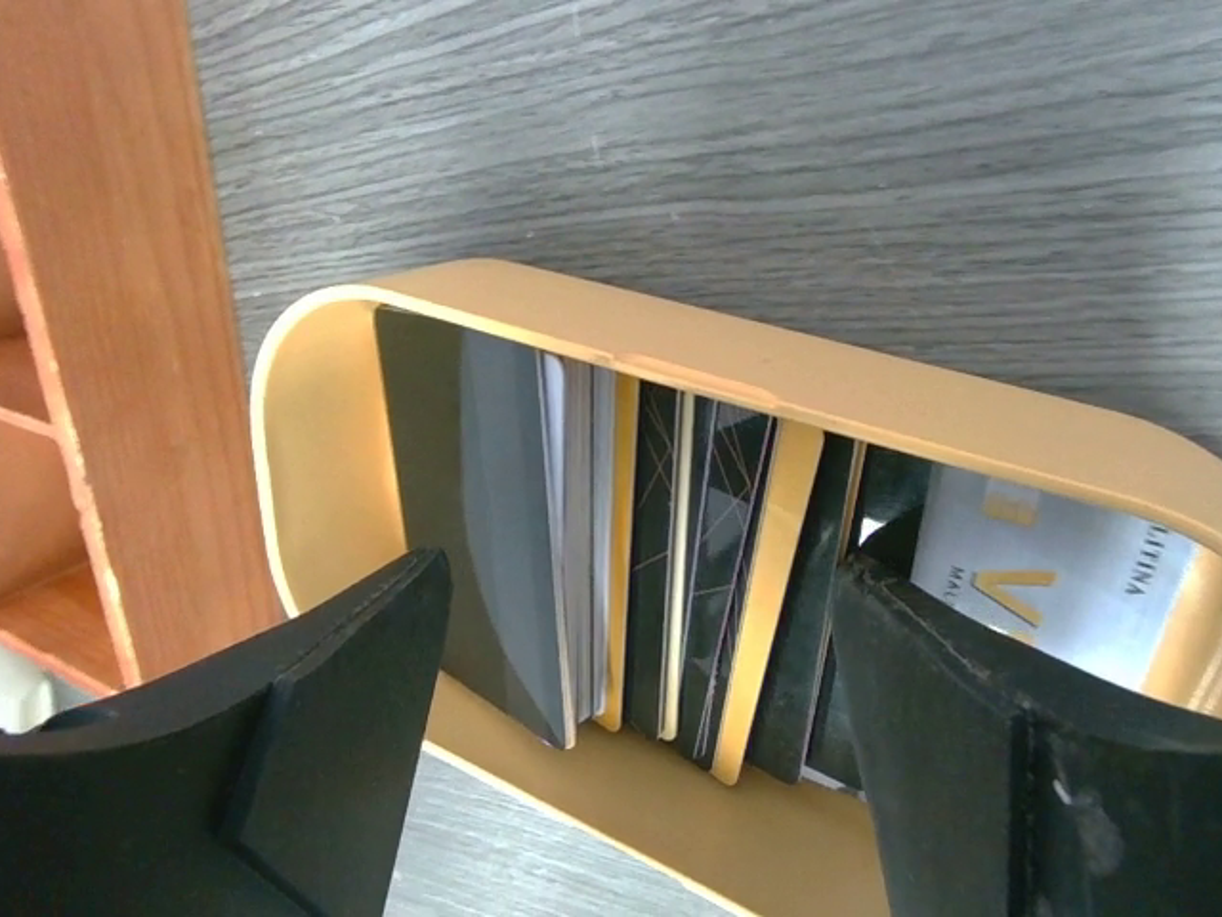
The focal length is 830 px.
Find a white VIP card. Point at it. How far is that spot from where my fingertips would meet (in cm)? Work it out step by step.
Where the fingertips would meet: pixel (633, 569), depth ≈ 14.9 cm
White VIP card: pixel (1056, 568), depth ≈ 13.2 cm
Ahead = object depth - fingertip depth = 13.2 - 14.9 = -1.7 cm
Right of the fingertips ≈ 6.8 cm
Down from the fingertips ≈ -0.2 cm
Distance = √(ahead² + right² + down²) = √((-1.7)² + 6.8² + (-0.2)²) = 7.0 cm
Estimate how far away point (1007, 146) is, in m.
0.126
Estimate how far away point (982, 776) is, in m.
0.083
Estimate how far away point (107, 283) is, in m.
0.191
